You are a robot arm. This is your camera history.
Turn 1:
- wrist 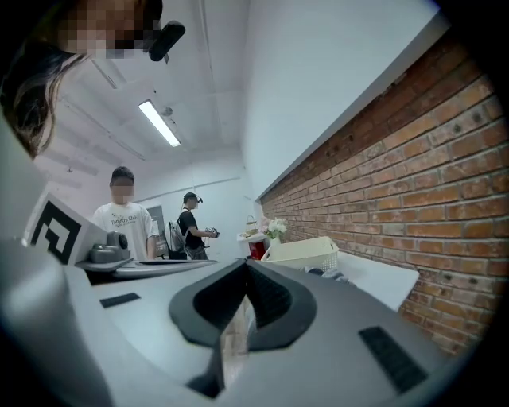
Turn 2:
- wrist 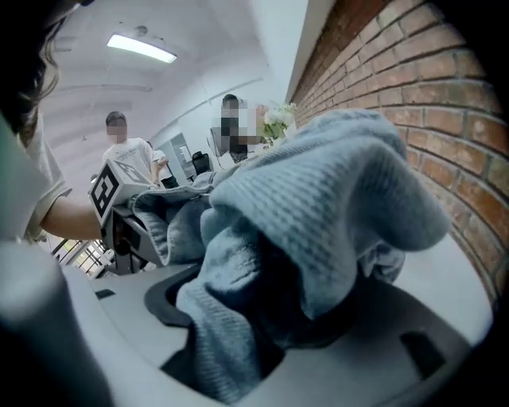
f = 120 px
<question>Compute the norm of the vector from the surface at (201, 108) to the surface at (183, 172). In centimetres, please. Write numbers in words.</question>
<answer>One hundred eighty-eight centimetres</answer>
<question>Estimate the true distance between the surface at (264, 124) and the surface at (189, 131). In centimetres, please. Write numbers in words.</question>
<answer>Three hundred centimetres</answer>
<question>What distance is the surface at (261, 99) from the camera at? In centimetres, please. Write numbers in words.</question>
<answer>One hundred ninety-four centimetres</answer>
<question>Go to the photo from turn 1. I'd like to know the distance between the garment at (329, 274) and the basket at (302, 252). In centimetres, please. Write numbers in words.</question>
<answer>Thirty-four centimetres</answer>
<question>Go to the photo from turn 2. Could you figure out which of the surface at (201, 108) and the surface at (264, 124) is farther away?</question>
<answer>The surface at (201, 108)</answer>
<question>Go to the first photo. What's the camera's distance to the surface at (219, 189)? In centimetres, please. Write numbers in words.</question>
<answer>Two hundred ninety-nine centimetres</answer>
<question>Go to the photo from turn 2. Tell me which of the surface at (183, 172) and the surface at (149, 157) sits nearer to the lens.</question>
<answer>The surface at (149, 157)</answer>
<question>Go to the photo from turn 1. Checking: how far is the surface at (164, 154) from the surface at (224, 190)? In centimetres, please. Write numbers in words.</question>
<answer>Two hundred fourteen centimetres</answer>
